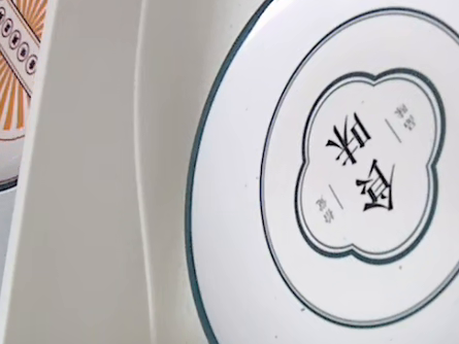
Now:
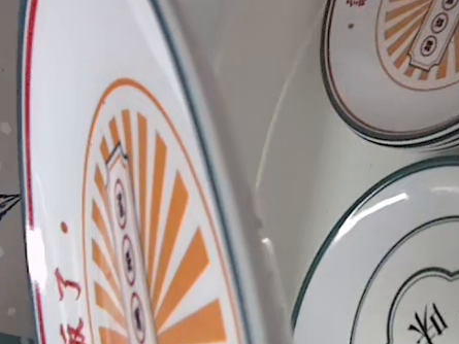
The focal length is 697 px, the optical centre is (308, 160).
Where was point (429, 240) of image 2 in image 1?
[349, 41]
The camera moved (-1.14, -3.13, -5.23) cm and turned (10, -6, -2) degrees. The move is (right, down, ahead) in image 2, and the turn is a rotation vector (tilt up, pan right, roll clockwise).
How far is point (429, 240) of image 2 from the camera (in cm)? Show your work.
Same point in image 1: (349, 41)
Lens distortion: small, but non-square pixels can throw off triangulation
Depth ≈ 34.3 cm
